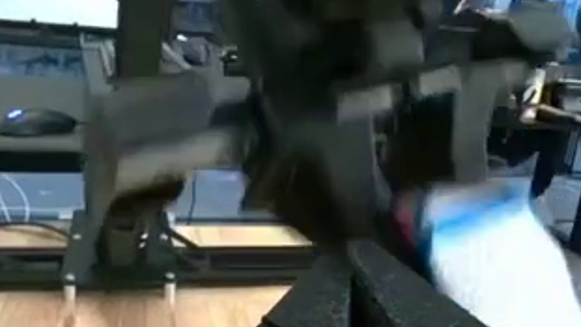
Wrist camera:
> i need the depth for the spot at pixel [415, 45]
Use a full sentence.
The spot at pixel [415, 45] lies at roughly 0.193 m from the camera.
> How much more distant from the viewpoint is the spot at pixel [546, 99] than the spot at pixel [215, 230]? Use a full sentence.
The depth offset of the spot at pixel [546, 99] relative to the spot at pixel [215, 230] is 1.884 m.
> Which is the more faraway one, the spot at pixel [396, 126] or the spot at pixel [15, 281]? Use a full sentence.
Between the spot at pixel [15, 281] and the spot at pixel [396, 126], the one that lies farther from the camera is the spot at pixel [15, 281].
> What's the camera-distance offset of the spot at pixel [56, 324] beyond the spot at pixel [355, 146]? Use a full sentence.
From the viewpoint, the spot at pixel [56, 324] is farther than the spot at pixel [355, 146] by approximately 0.421 m.
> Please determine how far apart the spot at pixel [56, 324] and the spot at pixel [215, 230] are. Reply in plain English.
Straight-line distance, the spot at pixel [56, 324] to the spot at pixel [215, 230]: 0.300 m.
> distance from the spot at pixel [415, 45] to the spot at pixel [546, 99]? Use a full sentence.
Going straight from the spot at pixel [415, 45] to the spot at pixel [546, 99] covers 2.812 m.
